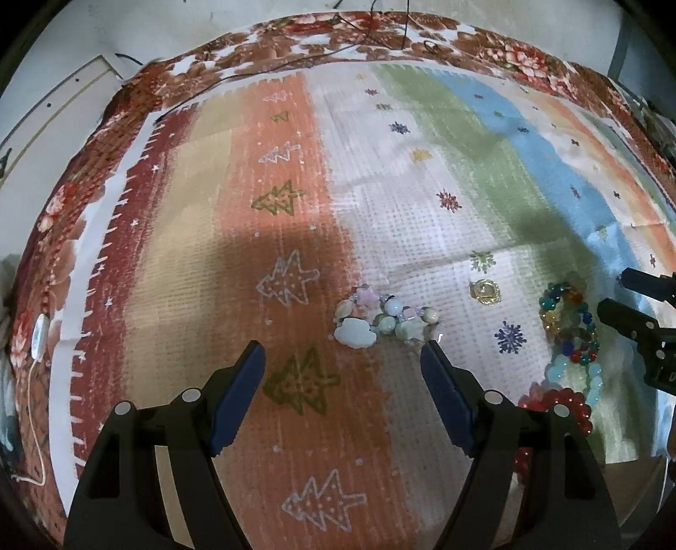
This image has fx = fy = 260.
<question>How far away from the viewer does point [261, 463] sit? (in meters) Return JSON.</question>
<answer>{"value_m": 0.109}</answer>
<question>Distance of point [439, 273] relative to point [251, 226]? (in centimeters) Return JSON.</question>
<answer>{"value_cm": 13.7}</answer>
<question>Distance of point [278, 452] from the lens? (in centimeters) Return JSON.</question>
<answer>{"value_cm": 11.2}</answer>
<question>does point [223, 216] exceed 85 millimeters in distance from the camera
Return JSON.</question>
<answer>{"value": true}</answer>
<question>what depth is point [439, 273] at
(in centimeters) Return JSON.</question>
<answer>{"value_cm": 16.0}</answer>
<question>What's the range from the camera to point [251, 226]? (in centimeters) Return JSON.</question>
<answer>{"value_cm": 18.3}</answer>
